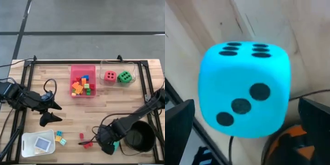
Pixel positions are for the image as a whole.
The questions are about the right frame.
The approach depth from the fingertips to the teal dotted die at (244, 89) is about 0.018 m.
